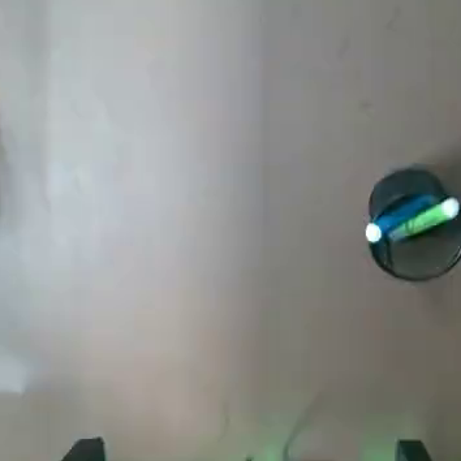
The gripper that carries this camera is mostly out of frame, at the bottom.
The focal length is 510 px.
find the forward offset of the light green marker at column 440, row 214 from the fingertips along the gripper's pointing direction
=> Around 299mm.
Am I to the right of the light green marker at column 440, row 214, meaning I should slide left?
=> No.
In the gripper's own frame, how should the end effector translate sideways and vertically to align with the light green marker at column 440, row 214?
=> 148mm right; 69mm up.
